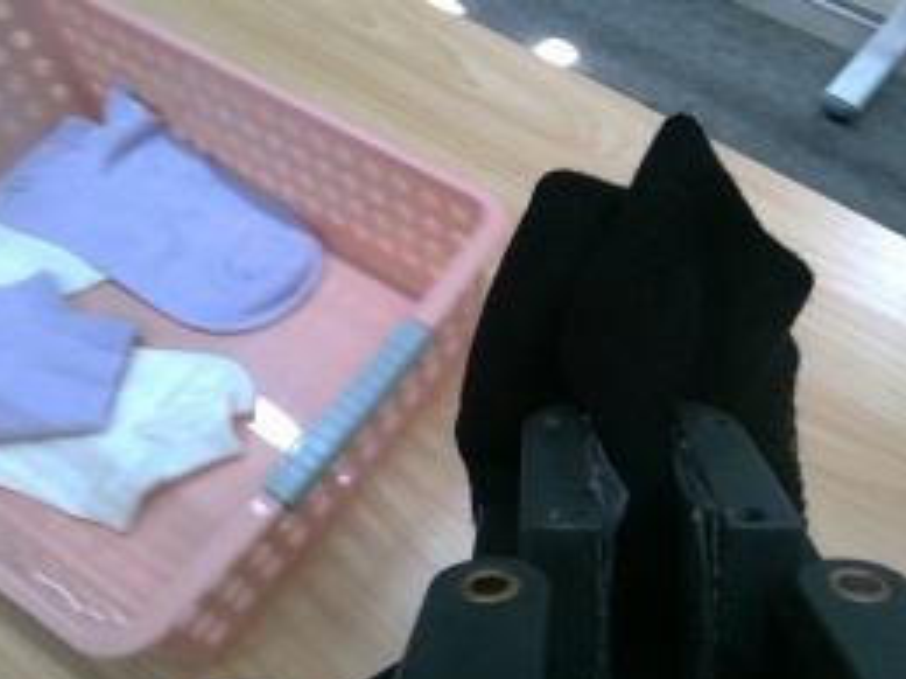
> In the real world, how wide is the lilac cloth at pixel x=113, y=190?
It measures about 78 mm.
